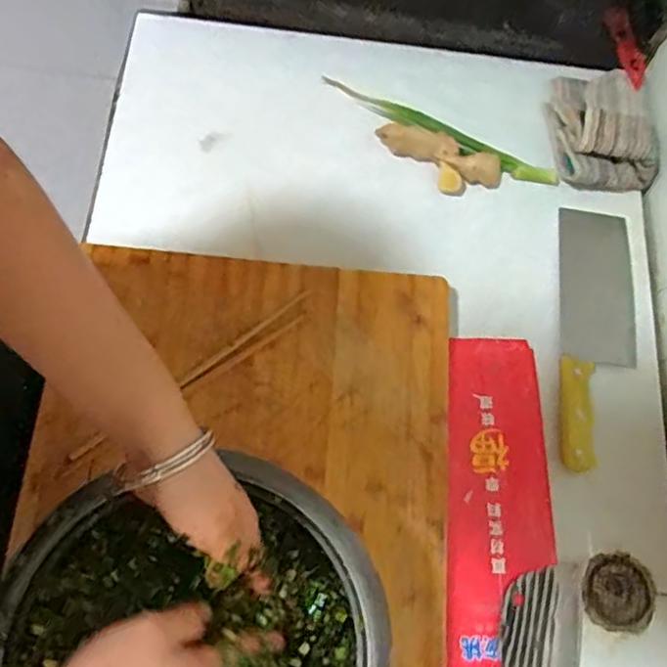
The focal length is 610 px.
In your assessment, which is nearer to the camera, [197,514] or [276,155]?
[197,514]

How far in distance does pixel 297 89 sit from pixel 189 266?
0.27m

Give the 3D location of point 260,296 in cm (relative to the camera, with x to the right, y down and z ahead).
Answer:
(-7.1, -3.5, 59.1)

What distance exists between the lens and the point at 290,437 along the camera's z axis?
56.1 cm

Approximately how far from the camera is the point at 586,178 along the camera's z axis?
26.84 inches

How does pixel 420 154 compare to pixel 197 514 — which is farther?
pixel 420 154

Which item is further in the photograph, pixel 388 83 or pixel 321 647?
pixel 388 83

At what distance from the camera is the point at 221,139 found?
685 mm

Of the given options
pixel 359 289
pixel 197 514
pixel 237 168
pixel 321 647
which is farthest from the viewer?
pixel 237 168

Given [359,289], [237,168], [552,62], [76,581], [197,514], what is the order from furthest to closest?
[552,62], [237,168], [359,289], [76,581], [197,514]

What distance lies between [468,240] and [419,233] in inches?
2.20

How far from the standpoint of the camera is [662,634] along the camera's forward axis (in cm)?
55.8

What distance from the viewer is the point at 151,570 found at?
1.370ft

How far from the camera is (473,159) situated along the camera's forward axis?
66.1 cm

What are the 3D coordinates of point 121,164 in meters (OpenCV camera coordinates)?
(-0.239, -0.191, 0.689)

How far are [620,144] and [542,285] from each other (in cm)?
17.0

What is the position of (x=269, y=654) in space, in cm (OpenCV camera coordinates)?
(-4.1, 20.6, 39.2)

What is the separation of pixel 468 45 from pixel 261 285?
410 millimetres

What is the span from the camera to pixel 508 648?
532mm

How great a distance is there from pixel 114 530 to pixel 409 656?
0.26 m

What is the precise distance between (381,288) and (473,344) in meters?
0.11

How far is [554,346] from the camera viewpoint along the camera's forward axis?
0.64 meters

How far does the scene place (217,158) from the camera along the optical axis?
683 millimetres
